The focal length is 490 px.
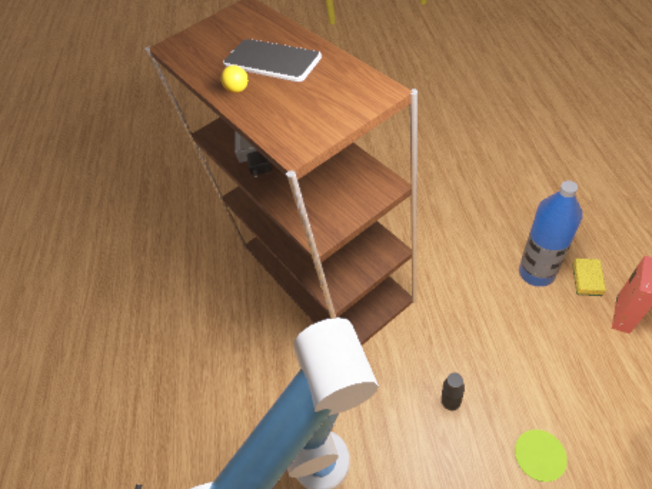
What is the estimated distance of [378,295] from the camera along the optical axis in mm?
1196

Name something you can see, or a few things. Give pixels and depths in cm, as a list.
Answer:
- phone [273,59]: 77.4 cm

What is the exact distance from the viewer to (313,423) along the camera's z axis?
0.633m

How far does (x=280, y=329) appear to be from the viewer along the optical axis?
1.200m

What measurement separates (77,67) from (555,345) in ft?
6.810

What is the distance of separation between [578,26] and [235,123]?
157.7cm

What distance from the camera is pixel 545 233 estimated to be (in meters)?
1.009

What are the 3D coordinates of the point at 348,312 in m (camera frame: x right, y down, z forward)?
(0.054, 0.165, 1.181)

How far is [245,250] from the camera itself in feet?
4.458

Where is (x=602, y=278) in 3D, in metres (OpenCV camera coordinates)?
(0.644, 0.079, 1.119)

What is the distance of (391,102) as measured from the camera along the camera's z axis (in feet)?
2.247

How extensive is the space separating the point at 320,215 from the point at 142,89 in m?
1.377

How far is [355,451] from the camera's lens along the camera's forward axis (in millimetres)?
1010

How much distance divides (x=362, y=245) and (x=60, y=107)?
149.8cm

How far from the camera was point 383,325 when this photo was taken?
115.4 cm
